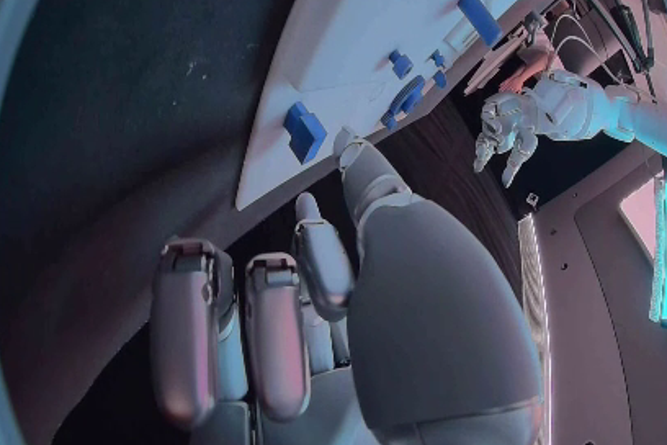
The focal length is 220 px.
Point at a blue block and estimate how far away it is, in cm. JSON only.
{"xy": [308, 134], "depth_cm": 12.3}
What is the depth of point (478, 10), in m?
0.12
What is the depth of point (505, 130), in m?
0.35
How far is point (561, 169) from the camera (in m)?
2.17
